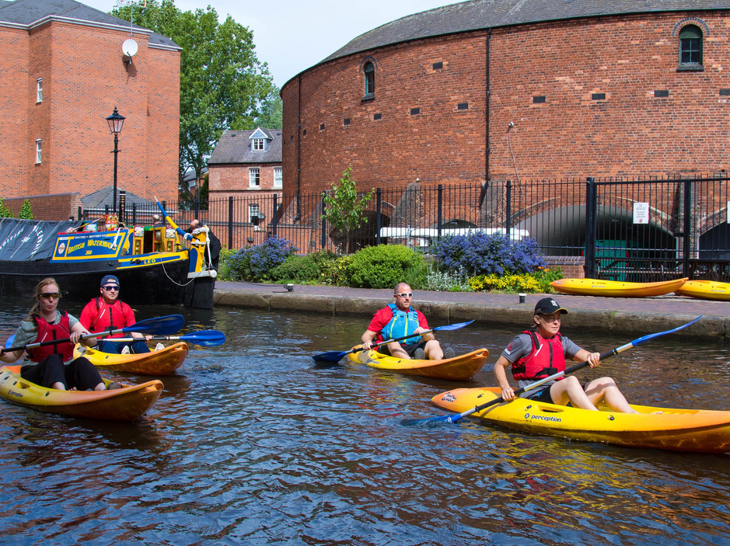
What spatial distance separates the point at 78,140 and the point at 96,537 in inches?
1229

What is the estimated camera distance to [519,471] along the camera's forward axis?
5.66 m

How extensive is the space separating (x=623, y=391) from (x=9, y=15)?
34.6 metres

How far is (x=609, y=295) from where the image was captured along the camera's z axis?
1570 centimetres

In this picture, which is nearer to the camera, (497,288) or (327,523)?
(327,523)

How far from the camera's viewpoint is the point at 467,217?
2535cm

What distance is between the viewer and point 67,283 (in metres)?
17.7

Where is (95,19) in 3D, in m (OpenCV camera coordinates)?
(-11.85, -11.14, 32.96)

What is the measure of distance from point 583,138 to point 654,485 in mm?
20054

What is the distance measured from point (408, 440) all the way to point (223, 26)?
56.3 metres

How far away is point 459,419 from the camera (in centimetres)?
684

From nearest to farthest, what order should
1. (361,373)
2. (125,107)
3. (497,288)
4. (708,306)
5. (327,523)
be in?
(327,523) < (361,373) < (708,306) < (497,288) < (125,107)

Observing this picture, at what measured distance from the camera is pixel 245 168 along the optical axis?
182ft

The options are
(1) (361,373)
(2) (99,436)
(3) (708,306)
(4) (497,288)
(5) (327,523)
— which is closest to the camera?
(5) (327,523)

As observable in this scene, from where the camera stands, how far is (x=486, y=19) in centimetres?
2665

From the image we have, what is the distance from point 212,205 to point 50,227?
31.0 m

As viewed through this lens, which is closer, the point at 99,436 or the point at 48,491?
the point at 48,491

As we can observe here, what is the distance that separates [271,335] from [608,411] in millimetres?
7021

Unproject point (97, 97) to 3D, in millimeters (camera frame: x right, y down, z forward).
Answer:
(-11784, -7742, 33054)

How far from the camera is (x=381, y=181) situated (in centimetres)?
2784

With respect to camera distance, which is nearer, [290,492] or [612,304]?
[290,492]

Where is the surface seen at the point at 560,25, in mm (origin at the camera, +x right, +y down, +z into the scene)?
(6256, -7920, 24106)

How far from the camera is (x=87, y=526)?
4.56 metres
